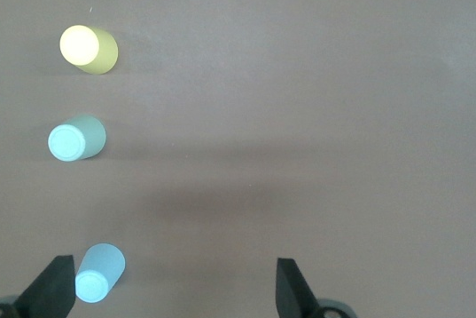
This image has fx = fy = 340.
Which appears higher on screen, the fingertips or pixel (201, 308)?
The fingertips.
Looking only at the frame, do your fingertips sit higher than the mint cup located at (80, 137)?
No.
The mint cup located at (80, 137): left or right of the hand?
Left.
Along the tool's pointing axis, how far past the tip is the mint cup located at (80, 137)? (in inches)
13.7 in.
